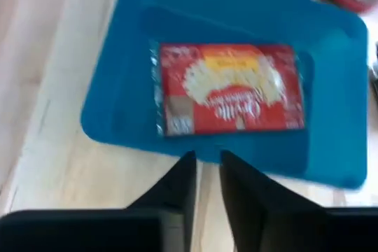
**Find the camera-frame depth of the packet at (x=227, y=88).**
24.7 cm

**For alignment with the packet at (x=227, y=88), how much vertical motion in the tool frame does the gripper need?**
up 0.5 cm

